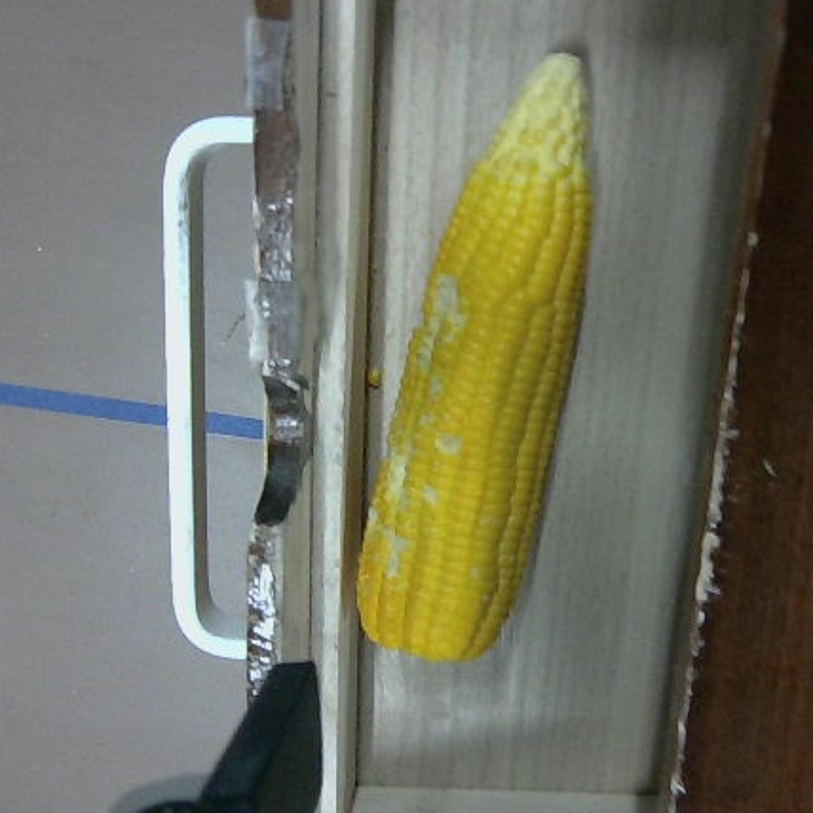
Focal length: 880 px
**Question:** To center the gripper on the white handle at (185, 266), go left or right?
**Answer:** left

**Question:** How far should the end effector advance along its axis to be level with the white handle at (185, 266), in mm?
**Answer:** 122 mm

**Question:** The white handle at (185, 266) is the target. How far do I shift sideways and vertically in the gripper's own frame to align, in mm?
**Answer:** left 115 mm, up 73 mm

